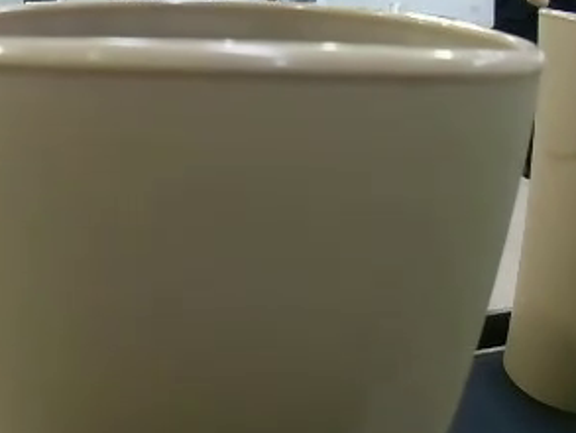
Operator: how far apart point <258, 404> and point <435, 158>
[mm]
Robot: 30 mm.
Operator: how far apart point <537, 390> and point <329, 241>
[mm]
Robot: 256 mm.
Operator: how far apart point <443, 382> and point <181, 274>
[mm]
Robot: 39 mm.
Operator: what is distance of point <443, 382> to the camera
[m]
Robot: 0.085 m.
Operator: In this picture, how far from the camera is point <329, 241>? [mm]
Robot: 65 mm.
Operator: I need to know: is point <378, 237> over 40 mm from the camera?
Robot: Yes.
